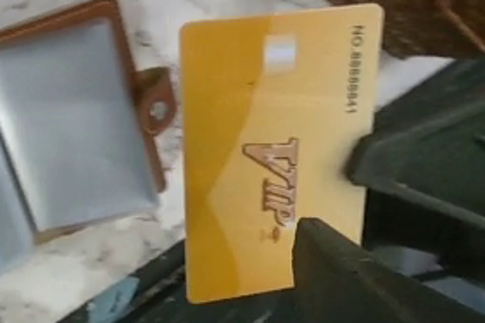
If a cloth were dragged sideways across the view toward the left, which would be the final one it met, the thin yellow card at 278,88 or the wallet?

the wallet

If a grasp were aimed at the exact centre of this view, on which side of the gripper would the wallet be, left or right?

left

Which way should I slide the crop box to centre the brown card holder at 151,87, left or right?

left

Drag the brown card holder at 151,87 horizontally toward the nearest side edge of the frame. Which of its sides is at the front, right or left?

left

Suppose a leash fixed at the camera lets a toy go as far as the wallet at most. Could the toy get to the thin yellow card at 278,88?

yes

